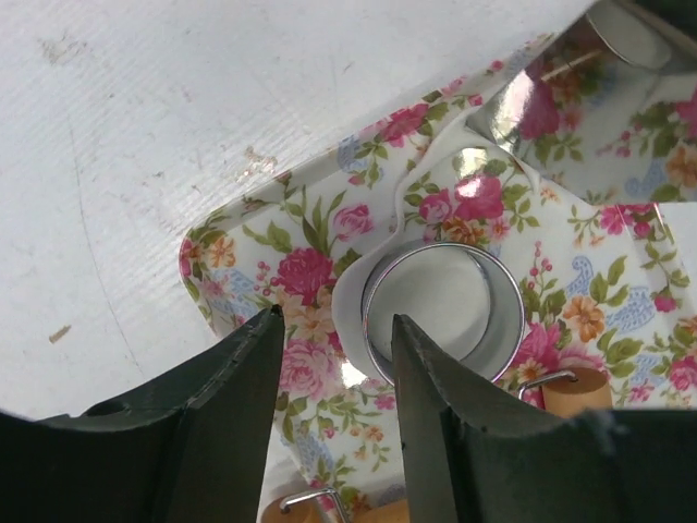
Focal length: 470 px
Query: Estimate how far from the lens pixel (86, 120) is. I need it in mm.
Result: ~213 mm
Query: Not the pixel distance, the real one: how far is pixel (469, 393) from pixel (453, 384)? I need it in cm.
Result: ~0.5 cm
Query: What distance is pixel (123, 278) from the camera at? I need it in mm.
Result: ~224 mm
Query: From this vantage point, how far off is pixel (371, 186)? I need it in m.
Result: ~0.225 m
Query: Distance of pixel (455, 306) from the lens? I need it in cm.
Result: ~23.1 cm
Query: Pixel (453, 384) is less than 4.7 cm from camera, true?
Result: no
